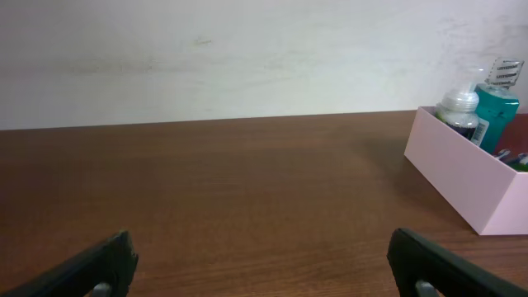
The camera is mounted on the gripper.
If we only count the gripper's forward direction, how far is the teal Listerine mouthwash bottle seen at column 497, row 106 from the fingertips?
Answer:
About 278 millimetres, forward only.
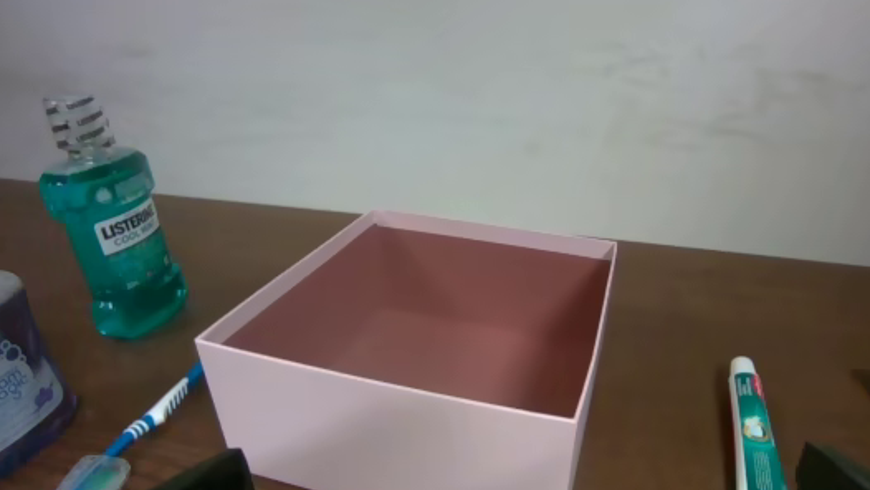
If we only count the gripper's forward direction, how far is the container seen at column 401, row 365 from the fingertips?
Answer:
About 267 millimetres, forward only.
